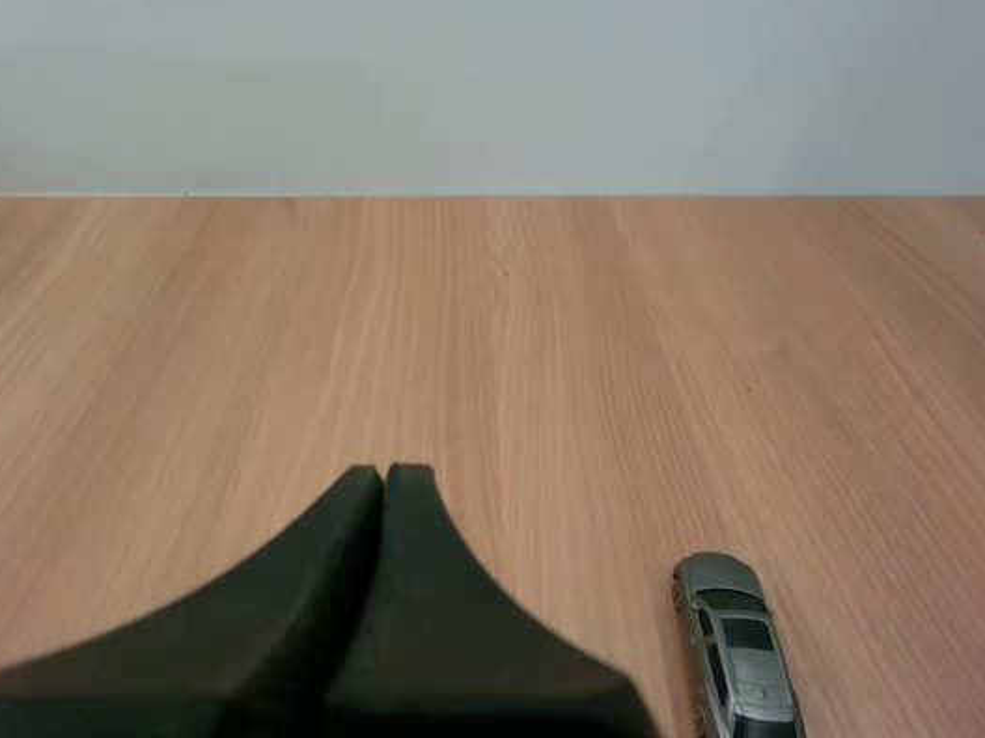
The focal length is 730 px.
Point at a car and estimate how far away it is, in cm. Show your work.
Location: (745, 699)
Endpoints: (689, 655), (779, 640)
Span in the image = sqrt((779 - 689)**2 + (655 - 640)**2) = 91 px
Real span ~ 2.6 cm
Distance from the camera = focal length * real span / span in the image = 730 * 2.6 / 91 = 20.9 cm
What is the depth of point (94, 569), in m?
0.25
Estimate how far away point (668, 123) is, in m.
0.46
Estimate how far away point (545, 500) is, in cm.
27.9
